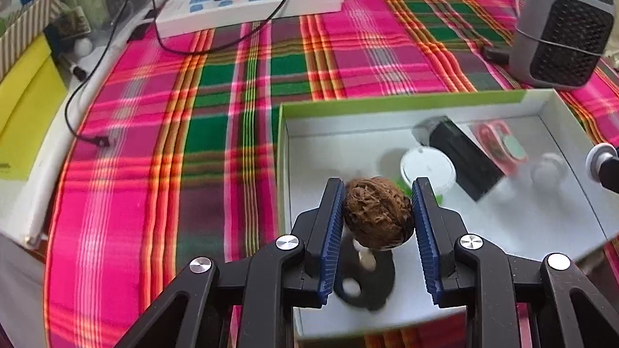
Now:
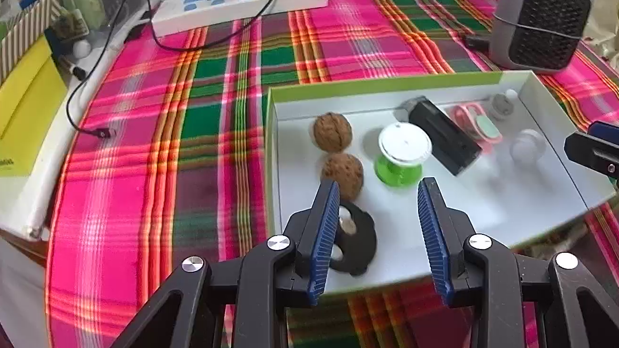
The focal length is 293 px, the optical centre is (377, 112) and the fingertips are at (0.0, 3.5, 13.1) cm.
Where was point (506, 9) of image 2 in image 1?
[530, 23]
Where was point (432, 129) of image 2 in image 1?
[453, 152]
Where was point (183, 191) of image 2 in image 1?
[186, 211]
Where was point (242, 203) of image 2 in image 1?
[250, 227]
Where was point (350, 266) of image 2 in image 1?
[367, 301]
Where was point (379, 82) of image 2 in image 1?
[398, 98]
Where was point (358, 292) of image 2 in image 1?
[375, 331]
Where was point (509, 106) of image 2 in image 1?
[530, 127]
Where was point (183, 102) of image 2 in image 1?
[187, 112]
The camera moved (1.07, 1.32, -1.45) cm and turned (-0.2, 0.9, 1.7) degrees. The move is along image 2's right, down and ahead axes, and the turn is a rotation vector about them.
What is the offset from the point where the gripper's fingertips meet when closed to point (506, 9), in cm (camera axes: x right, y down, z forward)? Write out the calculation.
In image 1: (530, 23)
Lens distortion: too large to triangulate
Depth by eye ≈ 26.9 cm
Right of the camera ≈ 13.4 cm
Down from the camera ≈ -10.7 cm
From the fingertips = (right, down, depth) − fingertips = (13.4, -10.7, 26.9) − (0.0, 3.5, 13.1) = (13.4, -14.2, 13.8) cm
Between the fingers? no
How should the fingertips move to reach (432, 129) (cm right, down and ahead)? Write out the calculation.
In image 1: (453, 152)
Lens distortion: small
Without the rotation = (453, 152) rotated by (0.2, -0.9, -1.7) degrees = (449, 149)
Disparity in y = 149 − 129 = 20 px
Pixels from centre = 149 − 112 = 37 px
Depth = (focal length × move down − pixels from centre × move ahead) / disparity = (293 × 1.32 − 37 × (-1.45)) / 20 = (386.76 − (-53.65)) / 20 = 440.41 / 20 = 22.0 cm
Right of the camera = (x − centre x) × depth / focal length = (432 − 377) × 22.0 / 293 = 4.1 cm
Down from the camera = (y − centre y) × depth / focal length = (129 − 112) × 22.0 / 293 = 1.3 cm
From the fingertips = (right, down, depth) − fingertips = (4.1, 1.3, 22.0) − (0.0, 3.5, 13.1) = (4.1, -2.2, 8.9) cm
Between the fingers? no
